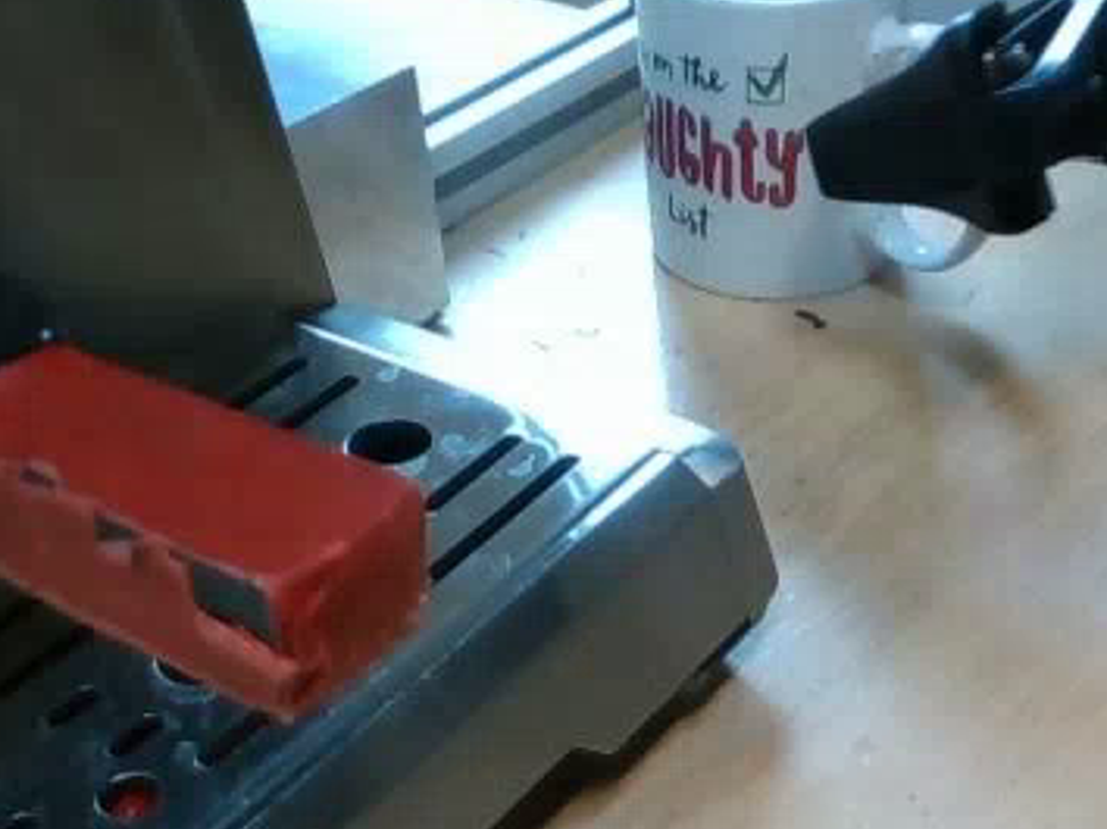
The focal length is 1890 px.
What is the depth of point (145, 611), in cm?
17.3
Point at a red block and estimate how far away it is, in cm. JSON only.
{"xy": [214, 539], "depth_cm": 16.7}
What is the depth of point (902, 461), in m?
0.525
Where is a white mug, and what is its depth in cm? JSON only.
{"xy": [770, 7], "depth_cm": 53.7}
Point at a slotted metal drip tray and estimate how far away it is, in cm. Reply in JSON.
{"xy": [20, 789], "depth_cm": 33.6}
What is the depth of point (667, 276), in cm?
60.6
